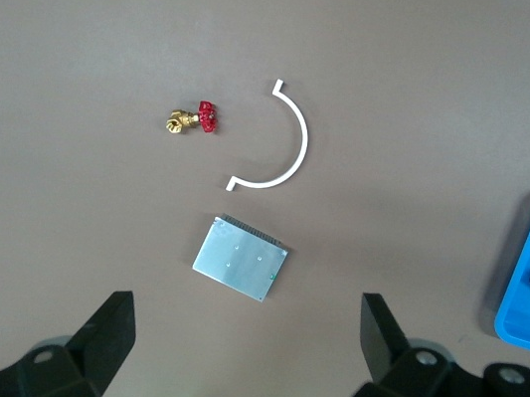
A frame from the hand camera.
Operator: From the viewpoint of someone standing in front of the camera but facing away from the lens, on which side, right or left, does the red-handled brass valve sit relative to the white curved bracket?
Robot: Left
Operator: If the wrist rolled 180 degrees so the camera is upside down, would the white curved bracket show up to the right or left of the red-handled brass valve?
Robot: Left
